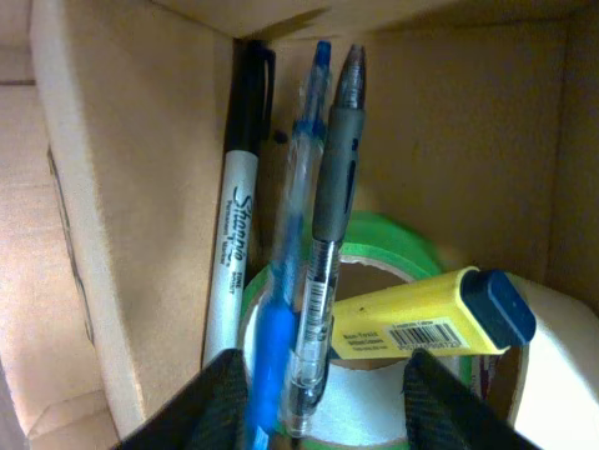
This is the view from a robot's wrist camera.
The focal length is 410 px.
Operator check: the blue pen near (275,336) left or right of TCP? left
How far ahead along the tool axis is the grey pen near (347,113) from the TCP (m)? 0.054 m
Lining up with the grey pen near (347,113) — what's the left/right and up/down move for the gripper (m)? 0.005 m right, 0.049 m up
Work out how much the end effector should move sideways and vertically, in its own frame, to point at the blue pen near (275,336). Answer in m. 0.019 m left, 0.022 m down
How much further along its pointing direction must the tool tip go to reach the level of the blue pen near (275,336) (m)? 0.036 m
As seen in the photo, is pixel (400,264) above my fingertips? yes
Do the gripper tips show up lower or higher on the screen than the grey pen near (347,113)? lower
